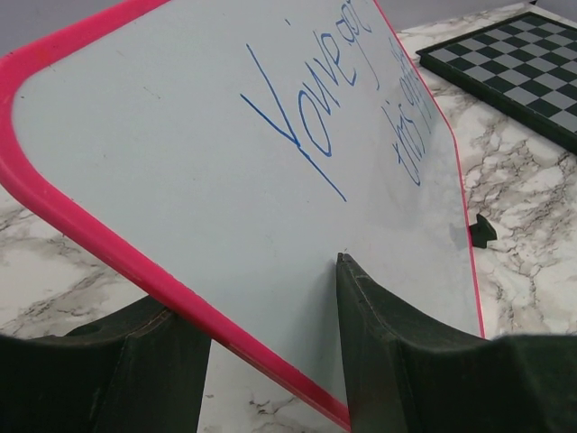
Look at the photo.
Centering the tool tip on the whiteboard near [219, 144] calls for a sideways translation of 17 millimeters to the left.
